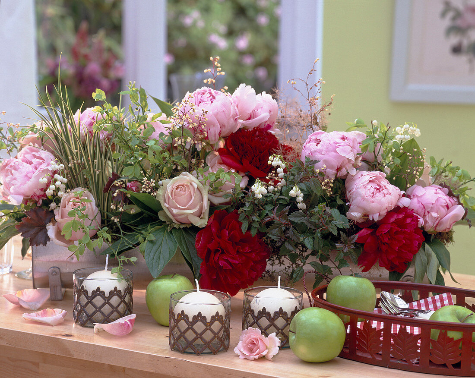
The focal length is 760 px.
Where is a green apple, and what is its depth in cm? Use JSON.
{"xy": [316, 335], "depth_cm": 102.9}
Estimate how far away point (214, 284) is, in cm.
122.1
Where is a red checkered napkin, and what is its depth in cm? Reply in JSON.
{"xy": [419, 306], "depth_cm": 116.4}
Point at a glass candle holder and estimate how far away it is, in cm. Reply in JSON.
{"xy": [199, 322], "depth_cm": 105.9}
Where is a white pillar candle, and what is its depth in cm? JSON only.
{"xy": [202, 307], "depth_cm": 106.1}
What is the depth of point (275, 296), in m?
1.11
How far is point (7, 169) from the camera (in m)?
1.33
